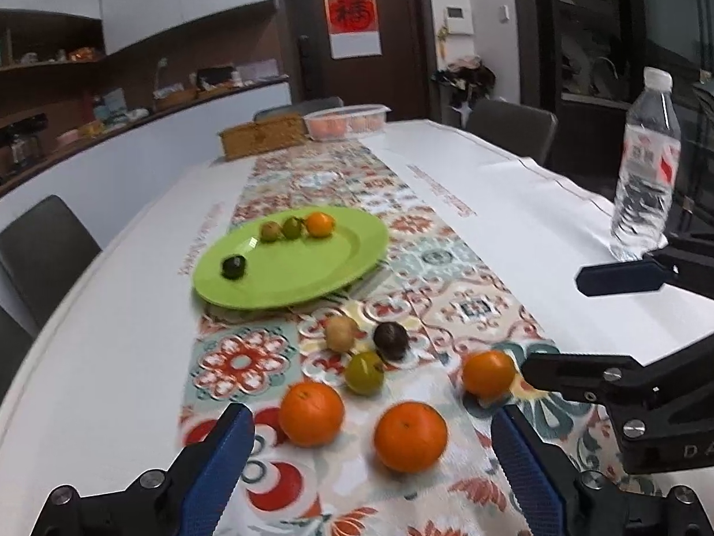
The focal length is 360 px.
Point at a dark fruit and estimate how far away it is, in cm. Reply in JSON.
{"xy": [391, 340], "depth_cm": 24.9}
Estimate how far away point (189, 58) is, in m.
1.528
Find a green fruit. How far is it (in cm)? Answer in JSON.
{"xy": [363, 373], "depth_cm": 22.2}
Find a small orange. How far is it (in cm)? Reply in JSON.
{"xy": [319, 223], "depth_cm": 40.2}
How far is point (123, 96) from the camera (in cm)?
151.9
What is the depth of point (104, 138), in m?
1.151
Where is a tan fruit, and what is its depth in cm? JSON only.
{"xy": [340, 332], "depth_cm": 25.4}
